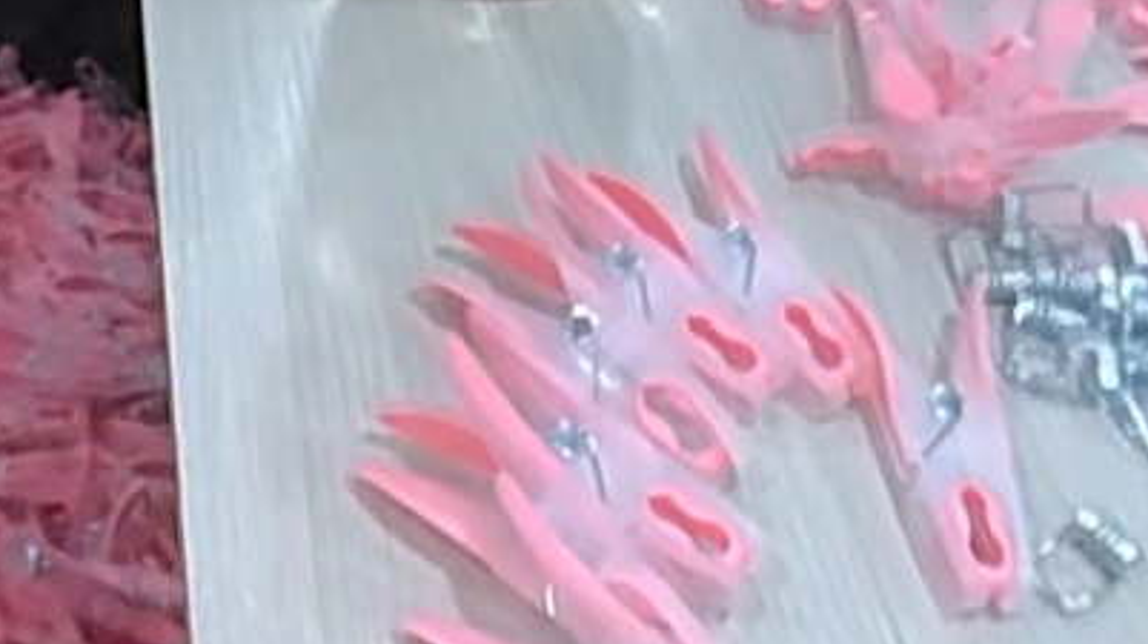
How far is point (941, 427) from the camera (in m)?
0.355
